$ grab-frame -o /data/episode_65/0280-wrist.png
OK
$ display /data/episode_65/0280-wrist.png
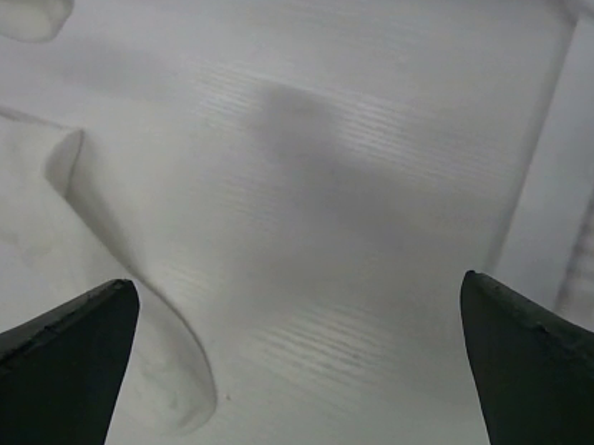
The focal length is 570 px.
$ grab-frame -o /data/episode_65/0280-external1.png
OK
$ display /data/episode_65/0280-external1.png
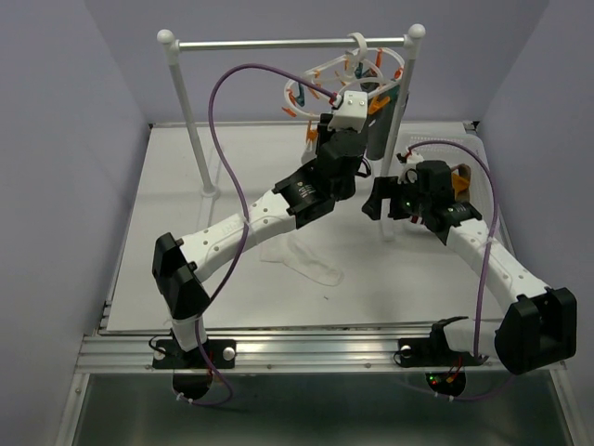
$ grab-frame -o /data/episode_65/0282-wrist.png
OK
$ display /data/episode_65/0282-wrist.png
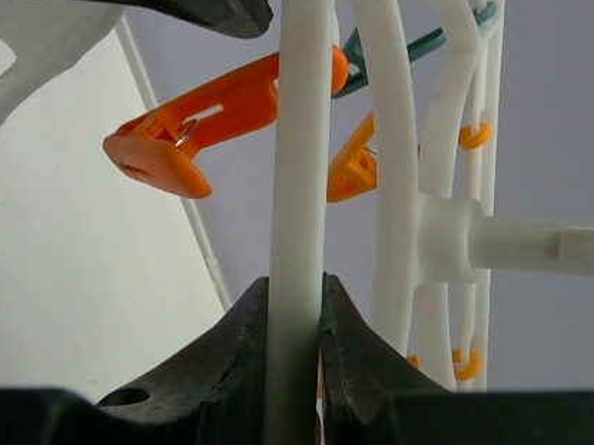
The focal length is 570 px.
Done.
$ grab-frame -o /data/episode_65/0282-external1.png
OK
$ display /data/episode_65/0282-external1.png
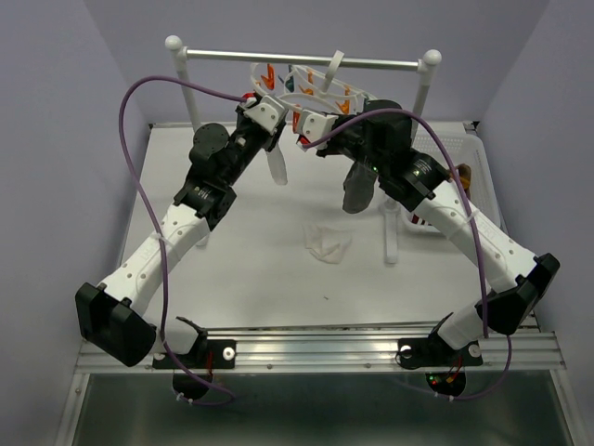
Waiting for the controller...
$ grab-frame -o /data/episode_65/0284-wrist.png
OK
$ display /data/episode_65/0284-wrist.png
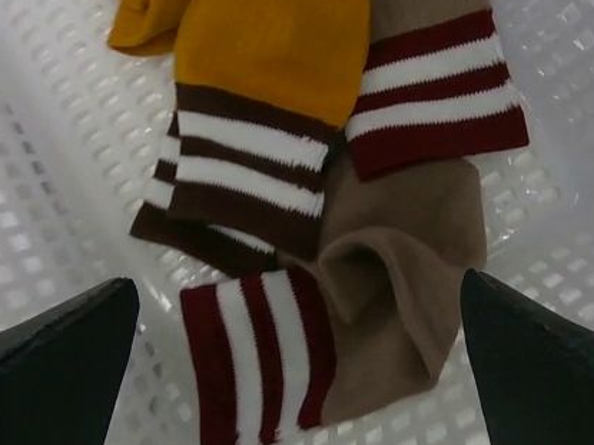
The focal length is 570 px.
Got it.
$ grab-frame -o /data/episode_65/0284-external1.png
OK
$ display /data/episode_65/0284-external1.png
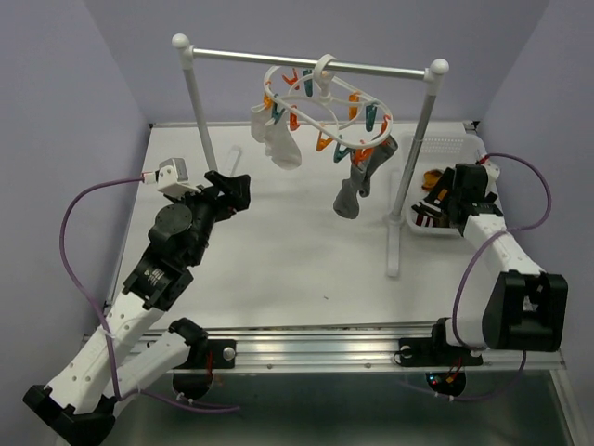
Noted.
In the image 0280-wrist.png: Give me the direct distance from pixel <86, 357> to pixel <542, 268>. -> 20.9 cm
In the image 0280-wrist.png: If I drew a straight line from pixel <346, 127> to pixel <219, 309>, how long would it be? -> 12.7 cm
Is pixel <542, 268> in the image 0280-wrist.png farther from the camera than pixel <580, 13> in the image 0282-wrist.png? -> Nope
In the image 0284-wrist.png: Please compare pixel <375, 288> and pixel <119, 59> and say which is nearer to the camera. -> Pixel <375, 288>
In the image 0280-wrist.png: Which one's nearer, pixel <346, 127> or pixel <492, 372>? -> Pixel <492, 372>
